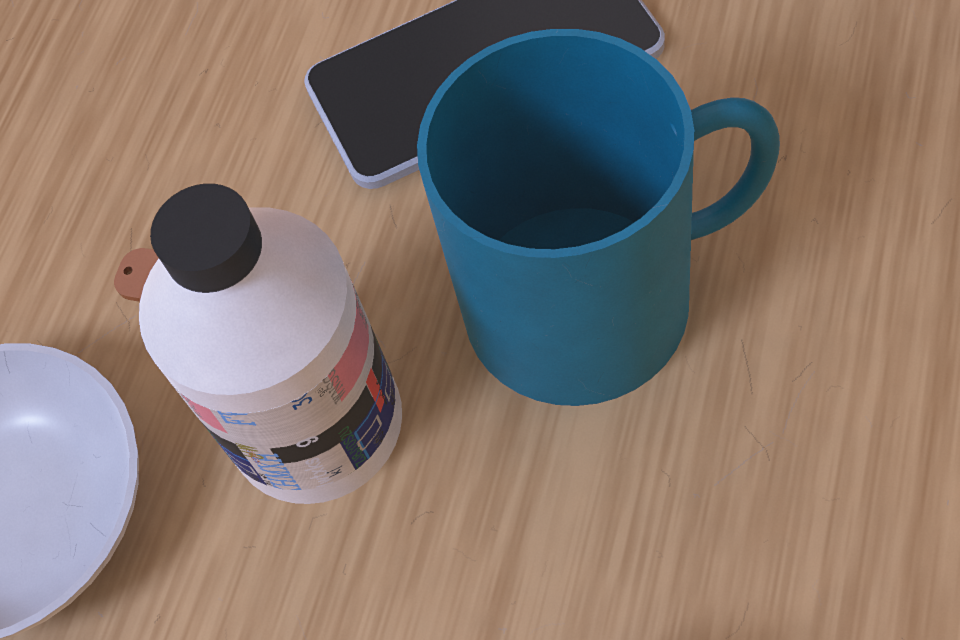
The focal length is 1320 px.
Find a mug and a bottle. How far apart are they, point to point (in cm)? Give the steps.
Mug: at (575, 180), depth ~ 51.9 cm
Bottle: at (268, 344), depth ~ 40.4 cm
Difference in the image plane ~ 11.9 cm
Depth difference = 51.9 - 40.4 = 11.5 cm
Total distance = sqrt(difference in the image plane**2 + depth difference**2) = sqrt(11.9**2 + 11.5**2) = 16.5 cm
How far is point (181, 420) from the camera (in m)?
0.520
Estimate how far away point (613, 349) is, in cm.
46.4
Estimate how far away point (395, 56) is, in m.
0.580
